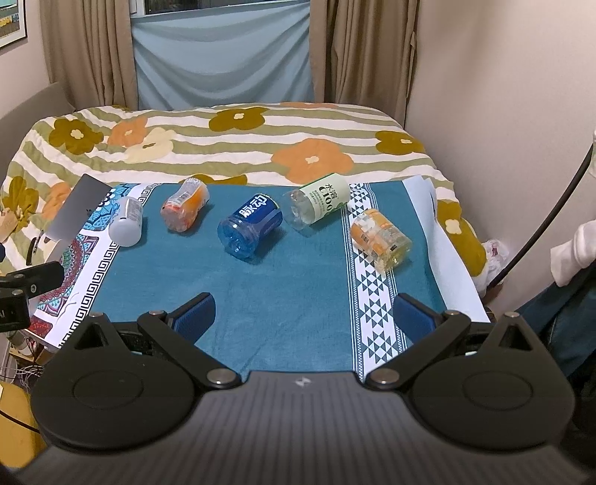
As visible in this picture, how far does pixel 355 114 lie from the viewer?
4.117 ft

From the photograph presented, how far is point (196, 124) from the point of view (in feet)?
3.693

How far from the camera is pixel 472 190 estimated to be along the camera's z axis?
2.963 ft

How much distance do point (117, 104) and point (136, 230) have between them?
4.939 feet

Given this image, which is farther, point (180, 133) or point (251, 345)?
point (180, 133)

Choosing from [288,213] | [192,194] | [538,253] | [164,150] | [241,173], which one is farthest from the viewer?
[164,150]

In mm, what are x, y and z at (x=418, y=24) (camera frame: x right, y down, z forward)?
(605, -1055, 1046)

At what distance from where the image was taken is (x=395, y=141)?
3.443 feet

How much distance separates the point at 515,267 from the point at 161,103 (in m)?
2.006

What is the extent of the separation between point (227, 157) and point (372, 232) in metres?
0.731

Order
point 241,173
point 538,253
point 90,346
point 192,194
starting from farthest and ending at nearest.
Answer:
point 241,173
point 538,253
point 192,194
point 90,346

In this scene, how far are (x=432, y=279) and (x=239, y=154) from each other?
80.7cm

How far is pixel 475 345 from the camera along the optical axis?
7.7 cm

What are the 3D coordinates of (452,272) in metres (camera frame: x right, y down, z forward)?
(0.198, 0.056, 0.325)

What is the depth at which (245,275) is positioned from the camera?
1.268 ft

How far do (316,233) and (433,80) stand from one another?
3.619 ft

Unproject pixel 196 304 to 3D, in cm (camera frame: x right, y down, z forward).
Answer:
(-4.5, 3.2, 11.0)

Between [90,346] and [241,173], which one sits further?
[241,173]

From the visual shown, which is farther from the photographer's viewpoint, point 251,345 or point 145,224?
point 145,224

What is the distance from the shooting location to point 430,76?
1072mm

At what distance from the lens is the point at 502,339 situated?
63mm

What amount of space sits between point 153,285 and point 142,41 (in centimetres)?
162.2

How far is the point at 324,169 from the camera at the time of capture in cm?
90.8
